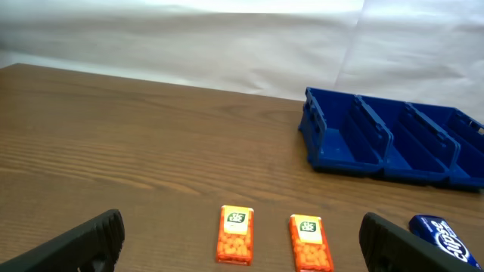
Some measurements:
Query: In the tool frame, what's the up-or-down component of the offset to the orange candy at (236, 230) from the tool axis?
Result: 136 mm down
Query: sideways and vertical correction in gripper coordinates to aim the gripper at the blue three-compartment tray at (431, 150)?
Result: 291 mm right / 118 mm down
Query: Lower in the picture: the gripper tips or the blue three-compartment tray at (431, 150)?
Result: the gripper tips
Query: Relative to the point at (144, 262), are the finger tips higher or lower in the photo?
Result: higher
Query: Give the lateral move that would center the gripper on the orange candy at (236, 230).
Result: 8 mm left
